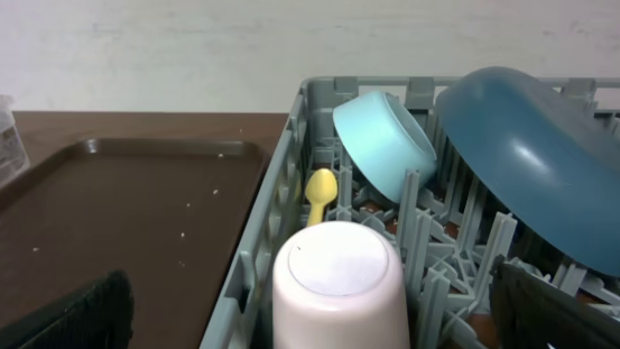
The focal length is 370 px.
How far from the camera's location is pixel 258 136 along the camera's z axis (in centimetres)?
54.9

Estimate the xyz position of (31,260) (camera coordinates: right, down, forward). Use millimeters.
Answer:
(-261, 81, 336)

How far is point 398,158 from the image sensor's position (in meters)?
0.314

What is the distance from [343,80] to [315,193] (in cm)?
17.6

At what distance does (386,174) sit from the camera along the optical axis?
1.038ft

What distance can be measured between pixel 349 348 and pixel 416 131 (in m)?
0.256

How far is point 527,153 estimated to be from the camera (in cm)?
23.7

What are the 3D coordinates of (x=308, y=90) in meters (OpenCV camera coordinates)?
(-0.002, -0.105, 0.454)

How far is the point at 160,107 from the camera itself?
2.097 ft

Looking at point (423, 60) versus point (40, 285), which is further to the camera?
point (423, 60)

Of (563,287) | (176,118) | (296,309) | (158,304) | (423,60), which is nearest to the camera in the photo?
(296,309)

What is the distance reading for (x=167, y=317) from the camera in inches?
11.01

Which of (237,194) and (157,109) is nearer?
(237,194)

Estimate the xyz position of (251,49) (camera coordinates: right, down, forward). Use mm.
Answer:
(-93, -198, 572)

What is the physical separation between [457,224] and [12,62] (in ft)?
2.486

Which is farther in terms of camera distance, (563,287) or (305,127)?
(305,127)

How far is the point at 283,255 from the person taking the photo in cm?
16.6

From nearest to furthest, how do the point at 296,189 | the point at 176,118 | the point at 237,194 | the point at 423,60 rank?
the point at 296,189
the point at 237,194
the point at 423,60
the point at 176,118

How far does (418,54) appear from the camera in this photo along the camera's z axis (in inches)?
21.80

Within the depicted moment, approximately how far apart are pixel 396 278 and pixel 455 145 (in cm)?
14.4

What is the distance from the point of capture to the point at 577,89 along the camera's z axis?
0.439 m

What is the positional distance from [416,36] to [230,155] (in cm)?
32.6

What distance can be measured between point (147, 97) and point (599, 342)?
2.232 ft
